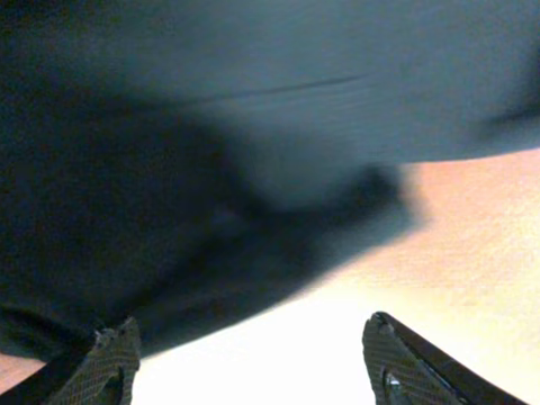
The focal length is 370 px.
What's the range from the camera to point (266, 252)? 14.9 centimetres.
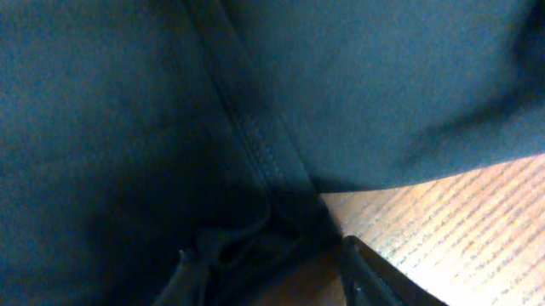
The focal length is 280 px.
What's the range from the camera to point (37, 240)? 8.4 centimetres.
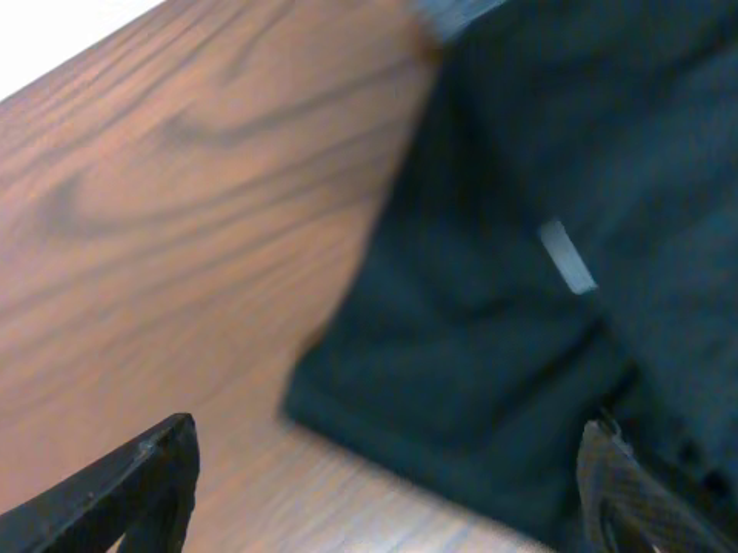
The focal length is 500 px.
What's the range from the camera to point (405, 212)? 22.5 centimetres.
